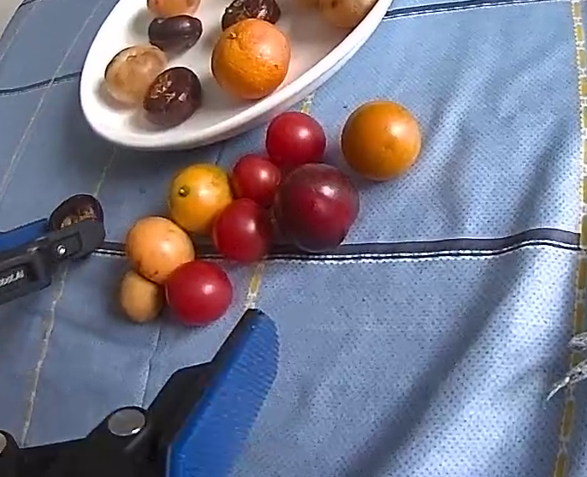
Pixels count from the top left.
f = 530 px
depth order point [188, 120] vs point [511, 171] - farther = point [188, 120]
proximity winner point [295, 247] vs point [199, 67] = point [295, 247]
viewer distance to point [371, 346] (centimetres) = 22.4
greater camera distance (point [109, 48], point [253, 21]) = point [109, 48]
true distance point [199, 67] to point [109, 48] (centimetres) = 9.7
real distance point [253, 21] to point [511, 171] (centimetres) = 16.6
distance between point [188, 120] and point [371, 346] (centimetres) = 18.9
